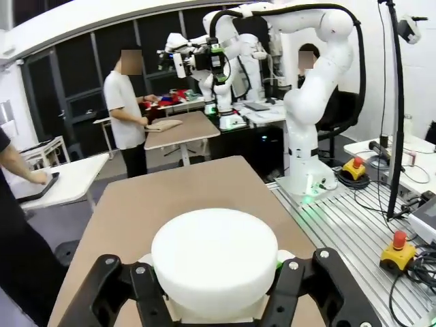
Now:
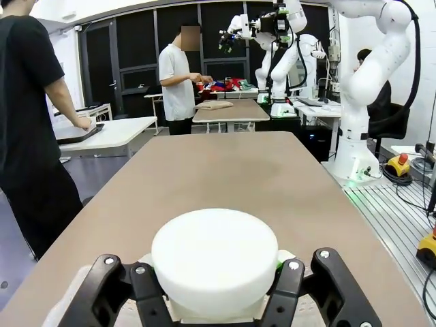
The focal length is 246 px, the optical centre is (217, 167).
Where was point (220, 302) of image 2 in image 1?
moved
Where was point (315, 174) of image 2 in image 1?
[270, 209]
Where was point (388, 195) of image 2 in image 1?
[346, 203]
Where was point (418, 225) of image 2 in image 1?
[379, 230]
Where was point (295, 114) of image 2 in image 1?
[244, 124]
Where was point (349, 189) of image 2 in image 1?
[307, 205]
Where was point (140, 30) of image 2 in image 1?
[81, 55]
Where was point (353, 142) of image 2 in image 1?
[303, 159]
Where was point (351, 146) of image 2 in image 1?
[302, 164]
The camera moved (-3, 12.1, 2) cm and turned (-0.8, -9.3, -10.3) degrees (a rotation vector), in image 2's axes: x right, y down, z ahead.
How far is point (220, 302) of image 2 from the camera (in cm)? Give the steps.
Match in image 1: it moved, so can't triangulate
Depth by eye: about 8.2 cm
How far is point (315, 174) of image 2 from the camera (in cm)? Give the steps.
Match in image 1: (270, 209)
Lens distortion: too large to triangulate
Depth by eye: about 60.4 cm
